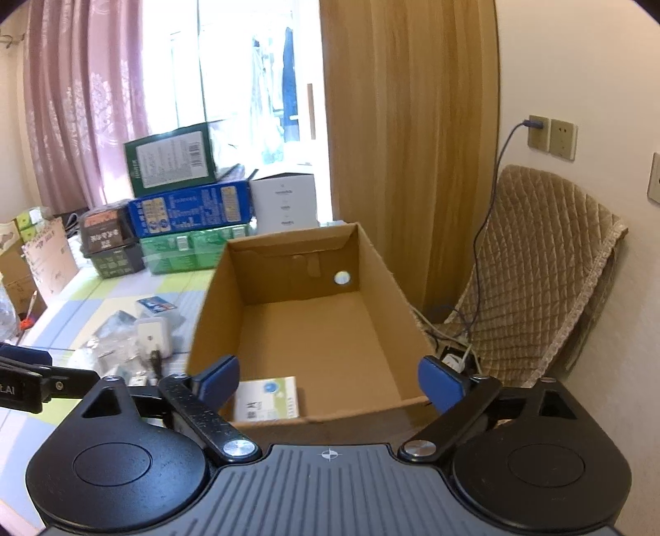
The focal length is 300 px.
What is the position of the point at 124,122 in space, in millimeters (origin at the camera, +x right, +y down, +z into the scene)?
(-1068, -853, 1181)

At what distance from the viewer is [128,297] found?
1.849ft

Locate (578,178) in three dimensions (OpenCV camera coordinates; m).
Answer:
(0.524, -0.224, 0.460)

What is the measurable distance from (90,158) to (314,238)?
5.275ft

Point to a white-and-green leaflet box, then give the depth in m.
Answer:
[266, 398], 0.325 m

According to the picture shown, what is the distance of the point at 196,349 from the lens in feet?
0.872

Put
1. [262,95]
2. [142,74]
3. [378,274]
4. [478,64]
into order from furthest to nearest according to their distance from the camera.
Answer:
[262,95], [142,74], [478,64], [378,274]

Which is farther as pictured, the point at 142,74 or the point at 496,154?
the point at 142,74

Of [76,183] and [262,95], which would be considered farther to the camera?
[262,95]

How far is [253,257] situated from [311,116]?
72.7cm

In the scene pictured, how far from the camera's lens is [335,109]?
2.131 ft

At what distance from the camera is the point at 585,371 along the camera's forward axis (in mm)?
487

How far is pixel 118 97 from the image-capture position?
43.18 inches

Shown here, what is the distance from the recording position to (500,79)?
61.6 centimetres

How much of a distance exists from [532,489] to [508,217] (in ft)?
2.573

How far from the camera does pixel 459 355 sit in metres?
0.745

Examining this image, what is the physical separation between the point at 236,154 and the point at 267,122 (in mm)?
1432

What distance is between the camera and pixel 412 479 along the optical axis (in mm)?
48
